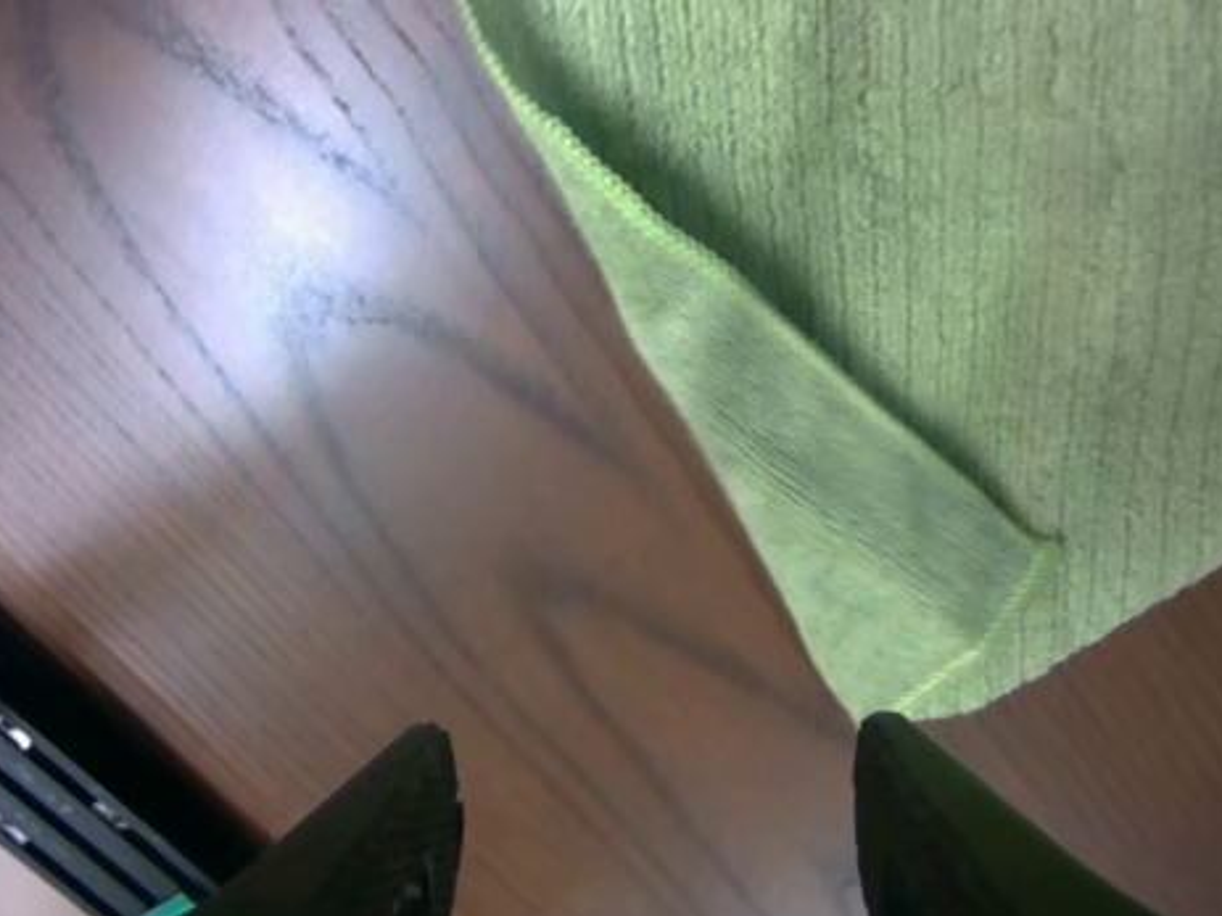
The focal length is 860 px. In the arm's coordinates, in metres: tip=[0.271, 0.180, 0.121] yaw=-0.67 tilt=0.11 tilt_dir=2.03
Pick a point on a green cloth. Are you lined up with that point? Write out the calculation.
Green cloth: pixel (1043, 252)
Going straight down, the gripper lands at: (689, 434)
Error right in the image ≈ 0.078 m
Error up in the image ≈ 0.041 m
Image right, in the arm's axes = (cos(yaw), sin(yaw)) = (cos(-0.67), sin(-0.67)) = (0.784, -0.621)
Image up, in the arm's axes = (-sin(yaw), cos(yaw)) = (0.621, 0.784)
Move = error right · image right + error up · image up = 0.078 · (0.784, -0.621) + 0.041 · (0.621, 0.784) = (0.087, -0.016) m
Target = tip + move = (0.271, 0.180) + (0.087, -0.016) = (0.358, 0.164) m
Length of the move = √(0.087² + (-0.016)²) = 0.088 m
Lined up (within 0.02 m)? 0.088 ≥ 0.02, so no
